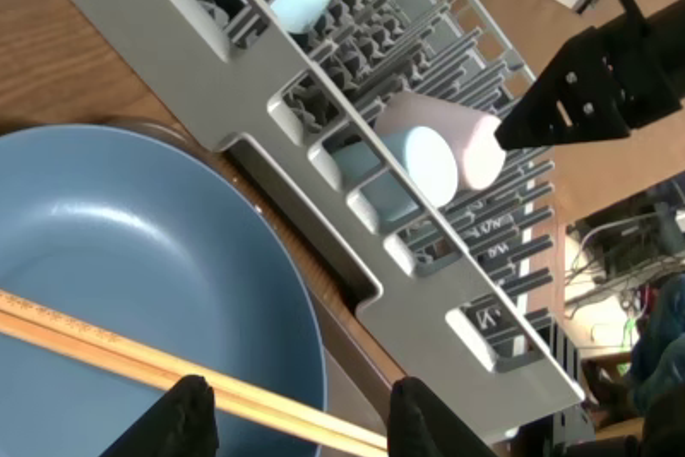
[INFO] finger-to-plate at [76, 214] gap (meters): 0.215
